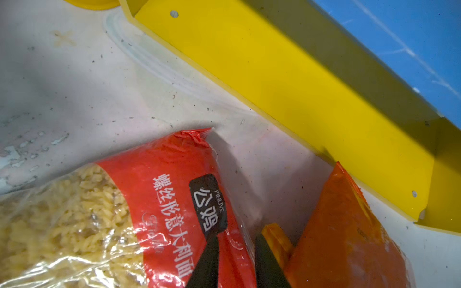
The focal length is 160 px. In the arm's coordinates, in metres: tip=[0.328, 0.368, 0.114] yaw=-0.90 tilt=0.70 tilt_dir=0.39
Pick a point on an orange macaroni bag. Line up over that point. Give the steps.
Orange macaroni bag: at (346, 253)
Spot straight below the gripper: (223, 230)
Offset right in the image ≈ 0.106 m
Offset up in the image ≈ -0.024 m
Image right, in the arm's axes = (cos(yaw), sin(yaw)) = (cos(-0.90), sin(-0.90)) = (0.622, -0.783)
Image up, in the arm's axes = (-sin(yaw), cos(yaw)) = (0.783, 0.622)
Move = offset right × image right + offset up × image up = 0.106 × (0.622, -0.783) + (-0.024) × (0.783, 0.622) = (0.047, -0.098) m
New position = tip + move = (0.328, 0.368) + (0.047, -0.098) = (0.375, 0.270) m
Length of the move = √(0.047² + (-0.098)²) = 0.109 m
Lined up to begin with (within 0.02 m)? 0.109 ≥ 0.02, so no
